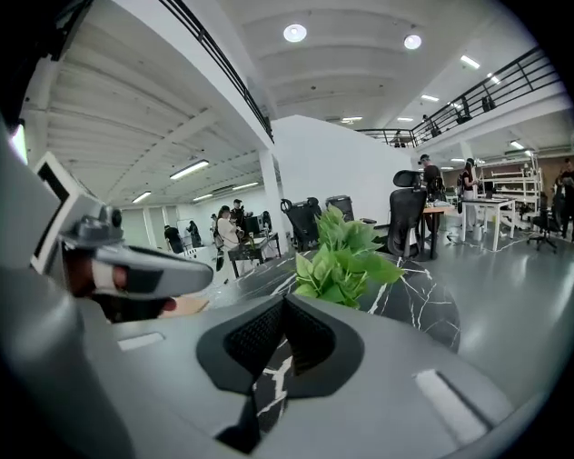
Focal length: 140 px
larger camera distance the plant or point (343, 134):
point (343, 134)
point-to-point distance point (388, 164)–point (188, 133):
4.58 metres
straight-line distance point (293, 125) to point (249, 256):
3.71 metres
